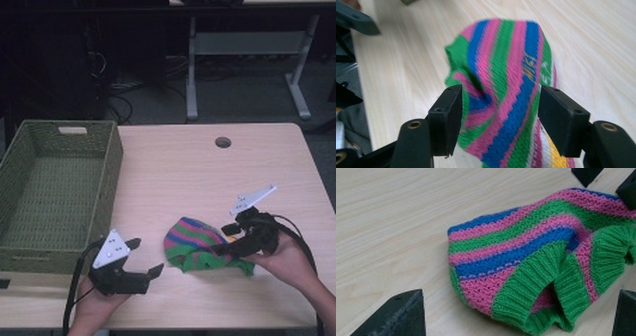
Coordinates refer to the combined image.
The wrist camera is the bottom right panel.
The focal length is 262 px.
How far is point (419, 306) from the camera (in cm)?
9.2
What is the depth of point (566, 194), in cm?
19.9
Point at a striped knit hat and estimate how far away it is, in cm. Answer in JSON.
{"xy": [542, 263], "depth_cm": 16.9}
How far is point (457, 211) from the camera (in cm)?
28.2
